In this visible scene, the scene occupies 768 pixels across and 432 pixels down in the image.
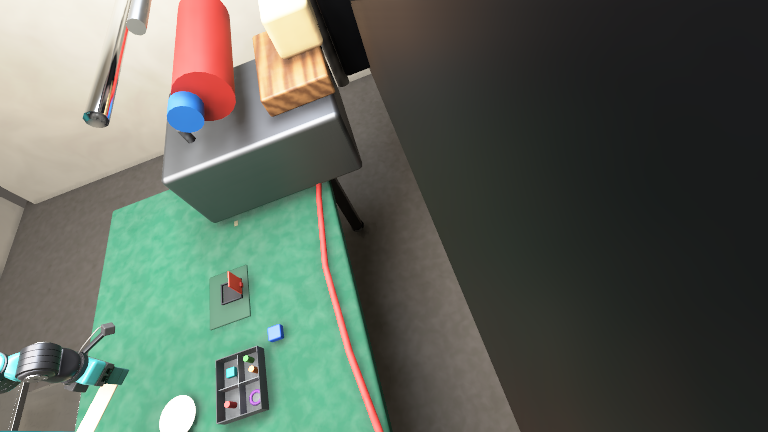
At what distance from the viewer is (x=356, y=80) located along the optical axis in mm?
2912

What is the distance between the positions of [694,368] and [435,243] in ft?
6.267

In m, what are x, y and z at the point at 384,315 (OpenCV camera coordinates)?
(0.003, 0.514, 1.912)

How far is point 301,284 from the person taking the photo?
4.133 ft

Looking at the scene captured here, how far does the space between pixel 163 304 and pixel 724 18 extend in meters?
1.585

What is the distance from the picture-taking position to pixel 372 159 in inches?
96.97

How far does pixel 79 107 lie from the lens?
2.519 m

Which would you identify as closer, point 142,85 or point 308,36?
point 308,36

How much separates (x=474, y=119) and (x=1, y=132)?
3492 mm

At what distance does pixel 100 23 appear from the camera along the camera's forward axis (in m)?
2.159

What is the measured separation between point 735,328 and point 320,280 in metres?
1.191

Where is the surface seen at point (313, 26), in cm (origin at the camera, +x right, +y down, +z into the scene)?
(-22.9, -61.7, 120.4)

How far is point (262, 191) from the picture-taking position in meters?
1.397

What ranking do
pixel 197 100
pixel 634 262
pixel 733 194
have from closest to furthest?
pixel 733 194 < pixel 634 262 < pixel 197 100

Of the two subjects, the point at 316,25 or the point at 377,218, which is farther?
the point at 377,218

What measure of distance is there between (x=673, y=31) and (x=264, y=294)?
130.9 centimetres

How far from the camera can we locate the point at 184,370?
1200 mm

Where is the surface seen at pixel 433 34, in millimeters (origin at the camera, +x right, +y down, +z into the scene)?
(49, -178, 363)

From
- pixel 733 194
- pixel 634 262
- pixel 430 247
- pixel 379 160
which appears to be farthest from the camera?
pixel 379 160

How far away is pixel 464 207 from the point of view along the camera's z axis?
0.549 metres

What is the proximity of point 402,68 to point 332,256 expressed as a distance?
30.44 inches

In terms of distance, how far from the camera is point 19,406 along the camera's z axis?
1.395m

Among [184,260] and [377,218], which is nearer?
[184,260]
